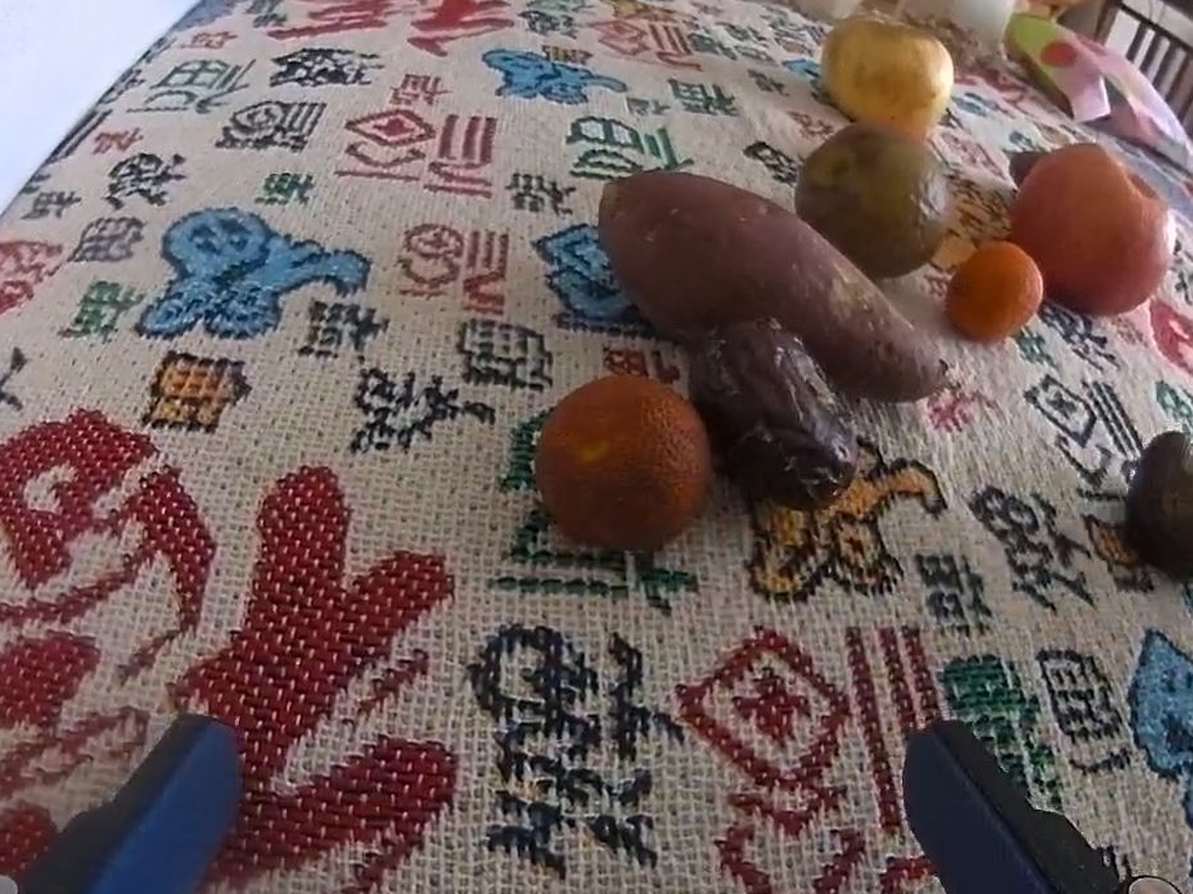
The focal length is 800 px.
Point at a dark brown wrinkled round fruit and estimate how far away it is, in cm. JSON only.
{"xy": [769, 406], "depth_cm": 14.3}
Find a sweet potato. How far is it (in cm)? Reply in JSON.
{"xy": [704, 254], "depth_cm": 17.0}
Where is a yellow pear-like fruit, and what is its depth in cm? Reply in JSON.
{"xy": [884, 73], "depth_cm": 29.9}
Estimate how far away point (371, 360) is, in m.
0.175
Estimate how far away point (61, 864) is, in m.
0.067
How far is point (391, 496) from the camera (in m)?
0.151
